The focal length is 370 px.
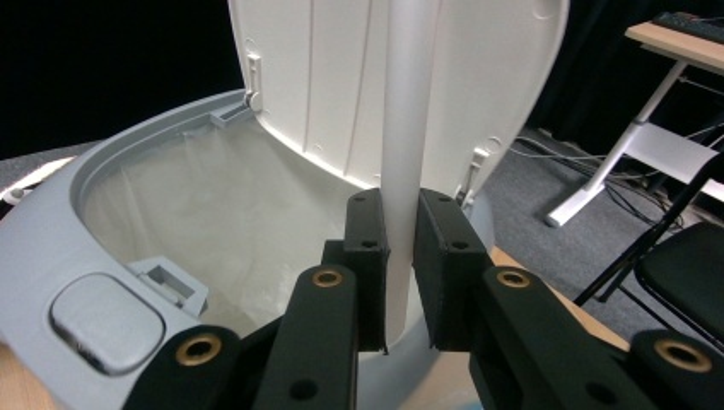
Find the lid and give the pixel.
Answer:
(342, 77)

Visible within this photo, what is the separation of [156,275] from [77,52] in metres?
1.327

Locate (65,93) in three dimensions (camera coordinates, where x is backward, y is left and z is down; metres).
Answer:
(-1.150, 0.922, -0.353)

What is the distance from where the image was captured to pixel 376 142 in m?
0.209

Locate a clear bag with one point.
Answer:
(197, 212)

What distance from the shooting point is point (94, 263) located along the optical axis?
130 mm

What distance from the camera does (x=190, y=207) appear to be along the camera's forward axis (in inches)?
9.86

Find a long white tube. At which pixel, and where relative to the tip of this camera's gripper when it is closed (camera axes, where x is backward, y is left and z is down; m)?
[403, 128], offset (0.018, -0.002, -0.028)

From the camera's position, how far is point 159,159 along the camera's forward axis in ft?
0.694

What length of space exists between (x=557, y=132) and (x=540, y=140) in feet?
0.339

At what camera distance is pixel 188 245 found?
0.866 feet

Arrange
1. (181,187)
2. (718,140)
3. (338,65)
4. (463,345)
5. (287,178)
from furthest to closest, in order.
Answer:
(718,140)
(287,178)
(181,187)
(338,65)
(463,345)

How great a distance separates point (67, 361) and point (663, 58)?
210.1 cm

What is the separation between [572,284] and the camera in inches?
51.36

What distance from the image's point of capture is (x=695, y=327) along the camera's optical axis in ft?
2.387

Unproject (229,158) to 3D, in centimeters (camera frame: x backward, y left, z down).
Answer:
(-25.6, 9.0, -3.3)

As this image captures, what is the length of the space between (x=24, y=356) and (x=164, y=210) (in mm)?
130

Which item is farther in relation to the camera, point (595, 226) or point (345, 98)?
point (595, 226)

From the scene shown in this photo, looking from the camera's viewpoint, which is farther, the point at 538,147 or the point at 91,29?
the point at 538,147

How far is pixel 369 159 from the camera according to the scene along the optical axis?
218 millimetres
